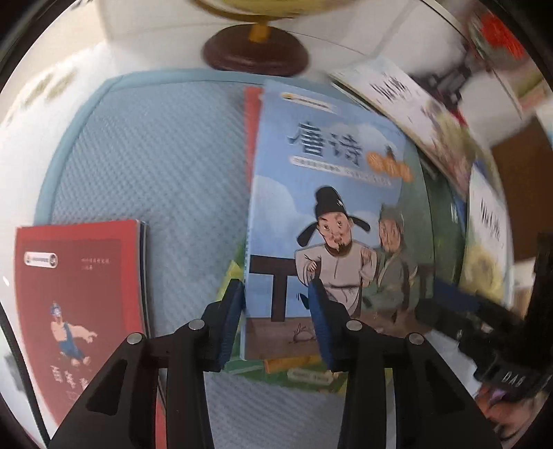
Of the spot at (374, 103) and the spot at (193, 120), the one nearer the lens is the spot at (193, 120).
Along the camera's viewing axis, the spot at (266, 214) is 141 millimetres out.
From the camera's viewpoint, the farther of the spot at (315, 299) and the spot at (200, 193) is the spot at (200, 193).
The scene depth at the spot at (149, 188) is 154 millimetres.
Along the camera's viewing axis, the spot at (293, 241) is 140 millimetres out.
